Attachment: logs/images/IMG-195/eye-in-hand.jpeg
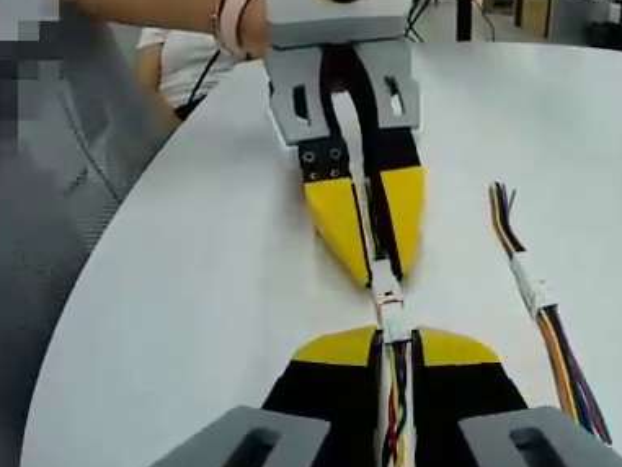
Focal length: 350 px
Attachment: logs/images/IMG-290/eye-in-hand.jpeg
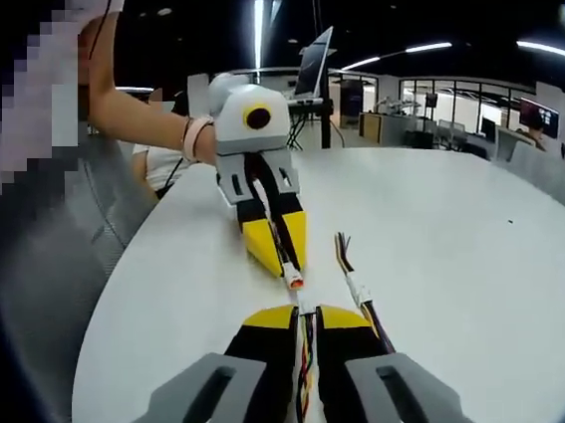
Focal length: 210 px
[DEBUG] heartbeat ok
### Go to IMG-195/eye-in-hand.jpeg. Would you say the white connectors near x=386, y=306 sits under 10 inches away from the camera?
Yes.

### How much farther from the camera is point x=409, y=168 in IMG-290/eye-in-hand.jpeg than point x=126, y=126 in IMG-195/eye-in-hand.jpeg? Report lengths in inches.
5.8 inches.

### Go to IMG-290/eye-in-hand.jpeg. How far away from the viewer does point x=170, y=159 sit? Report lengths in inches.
30.5 inches.

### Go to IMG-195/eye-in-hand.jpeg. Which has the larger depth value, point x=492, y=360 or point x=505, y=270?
Point x=505, y=270.

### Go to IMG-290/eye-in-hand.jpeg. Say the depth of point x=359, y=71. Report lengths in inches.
184.0 inches.

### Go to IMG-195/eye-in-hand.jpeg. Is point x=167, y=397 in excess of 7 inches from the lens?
No.

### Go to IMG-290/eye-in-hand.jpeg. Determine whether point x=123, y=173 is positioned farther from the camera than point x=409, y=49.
No.

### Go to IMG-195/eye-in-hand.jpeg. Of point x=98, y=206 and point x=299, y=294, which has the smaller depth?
Point x=299, y=294.

